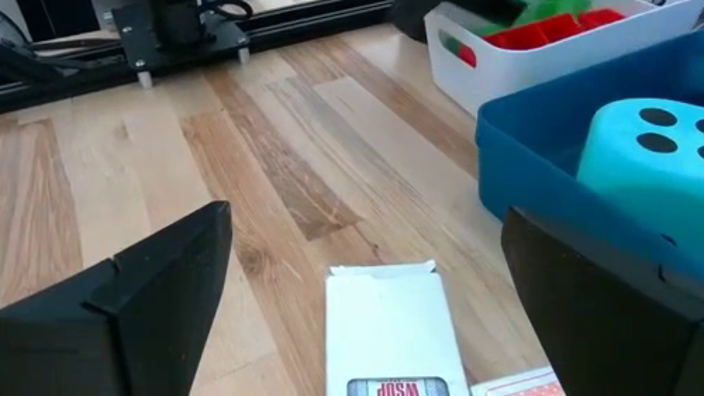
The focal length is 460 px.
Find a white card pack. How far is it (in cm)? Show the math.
Pixel: (394, 329)
Edges: (325, 328), (454, 328)
Apparent size = 454 − 325 = 129 px
Real size ≈ 6.1 cm
Distance from the camera = focal length × real size ÷ apparent size = 460 × 6.1 ÷ 129 = 21.8 cm
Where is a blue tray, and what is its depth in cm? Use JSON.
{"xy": [537, 157], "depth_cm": 24.1}
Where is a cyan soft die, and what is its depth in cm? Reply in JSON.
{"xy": [670, 193], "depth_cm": 20.5}
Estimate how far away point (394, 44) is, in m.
0.535
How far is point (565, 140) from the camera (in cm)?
34.3
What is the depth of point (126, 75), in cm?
47.2
